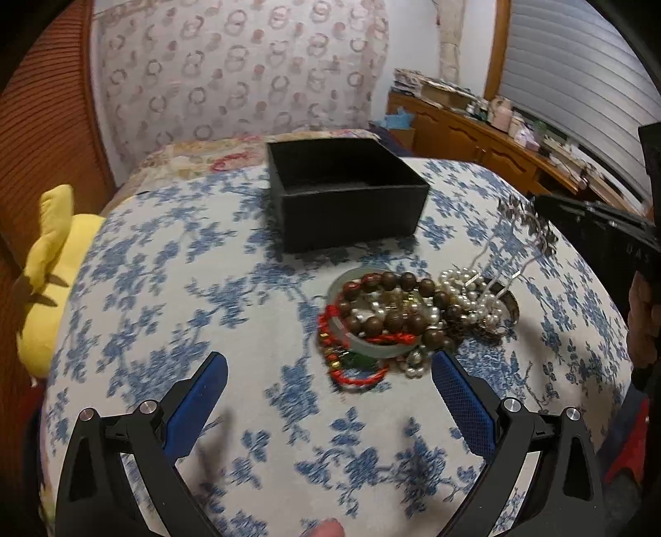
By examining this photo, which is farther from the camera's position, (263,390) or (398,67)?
(398,67)

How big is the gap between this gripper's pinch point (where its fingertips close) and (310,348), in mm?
31

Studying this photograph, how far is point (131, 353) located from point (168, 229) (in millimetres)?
144

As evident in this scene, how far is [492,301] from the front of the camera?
172mm

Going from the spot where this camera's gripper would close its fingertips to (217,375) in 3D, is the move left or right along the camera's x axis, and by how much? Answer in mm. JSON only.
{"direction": "left", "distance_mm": 49}

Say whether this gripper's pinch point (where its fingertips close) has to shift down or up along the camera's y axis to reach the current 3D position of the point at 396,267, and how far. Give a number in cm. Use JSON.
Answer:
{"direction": "up", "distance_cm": 4.6}

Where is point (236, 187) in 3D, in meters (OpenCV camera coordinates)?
(-0.116, -0.116, 0.285)

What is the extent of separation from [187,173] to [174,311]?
1.011 meters

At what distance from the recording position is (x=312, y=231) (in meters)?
0.198

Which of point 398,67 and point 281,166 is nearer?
point 281,166

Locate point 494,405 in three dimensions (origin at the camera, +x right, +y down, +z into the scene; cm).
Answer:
(5.5, 4.1, 6.5)

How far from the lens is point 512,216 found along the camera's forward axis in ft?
0.520

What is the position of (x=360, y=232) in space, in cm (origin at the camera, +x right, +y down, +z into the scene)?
(2.6, -4.2, 21.5)

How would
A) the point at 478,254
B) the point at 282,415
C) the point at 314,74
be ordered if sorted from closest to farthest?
1. the point at 282,415
2. the point at 478,254
3. the point at 314,74

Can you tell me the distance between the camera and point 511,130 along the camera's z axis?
1.101 meters

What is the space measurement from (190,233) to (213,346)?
134 millimetres

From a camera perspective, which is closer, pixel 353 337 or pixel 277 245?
pixel 353 337

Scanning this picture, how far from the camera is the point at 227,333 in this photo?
0.525 ft

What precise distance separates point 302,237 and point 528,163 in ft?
4.603

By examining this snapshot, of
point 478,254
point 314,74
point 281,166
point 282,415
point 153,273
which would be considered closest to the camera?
point 282,415

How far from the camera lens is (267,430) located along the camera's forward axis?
122mm

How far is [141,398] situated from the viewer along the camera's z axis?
12.0cm

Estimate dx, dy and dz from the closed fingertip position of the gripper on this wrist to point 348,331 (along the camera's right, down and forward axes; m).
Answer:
(0.011, -0.005, 0.018)

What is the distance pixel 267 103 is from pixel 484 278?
2.078 m

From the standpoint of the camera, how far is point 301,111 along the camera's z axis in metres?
1.742

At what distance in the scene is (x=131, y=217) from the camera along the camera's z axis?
245 mm

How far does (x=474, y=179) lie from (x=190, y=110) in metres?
2.021
